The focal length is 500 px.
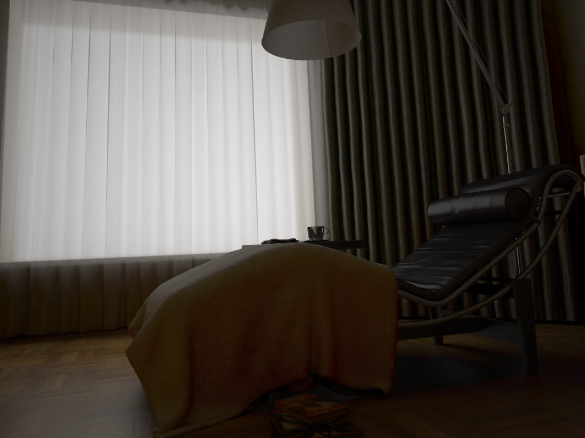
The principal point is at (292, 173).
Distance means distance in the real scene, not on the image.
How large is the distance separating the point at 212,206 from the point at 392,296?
1.94 m

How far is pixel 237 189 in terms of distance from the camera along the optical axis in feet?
11.6

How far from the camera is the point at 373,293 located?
172 cm

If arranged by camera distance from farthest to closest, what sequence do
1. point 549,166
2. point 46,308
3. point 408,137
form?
point 408,137 → point 46,308 → point 549,166

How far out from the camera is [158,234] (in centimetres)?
331

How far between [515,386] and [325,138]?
2.28 meters

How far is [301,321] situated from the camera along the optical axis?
5.27ft

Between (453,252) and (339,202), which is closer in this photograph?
(453,252)

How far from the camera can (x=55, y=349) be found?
2747mm

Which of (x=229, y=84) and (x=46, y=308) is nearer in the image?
(x=46, y=308)

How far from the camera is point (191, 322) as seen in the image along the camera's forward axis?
5.02ft

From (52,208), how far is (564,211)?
9.27 feet

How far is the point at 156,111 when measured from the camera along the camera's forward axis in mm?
3455

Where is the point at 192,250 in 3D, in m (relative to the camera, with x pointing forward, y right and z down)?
(3.40, -0.68, 0.52)

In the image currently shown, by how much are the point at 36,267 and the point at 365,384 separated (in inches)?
90.6

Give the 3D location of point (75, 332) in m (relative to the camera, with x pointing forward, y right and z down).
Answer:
(3.31, -1.42, 1.04)

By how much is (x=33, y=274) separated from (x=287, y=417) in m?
2.33

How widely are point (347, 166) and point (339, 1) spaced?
5.33 ft

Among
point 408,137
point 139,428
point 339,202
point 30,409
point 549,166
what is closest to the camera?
point 139,428

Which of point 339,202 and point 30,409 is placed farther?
point 339,202

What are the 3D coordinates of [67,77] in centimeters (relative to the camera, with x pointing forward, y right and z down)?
(331, -148, -63)

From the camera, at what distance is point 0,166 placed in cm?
311

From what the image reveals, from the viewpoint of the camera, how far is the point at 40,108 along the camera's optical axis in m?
3.22
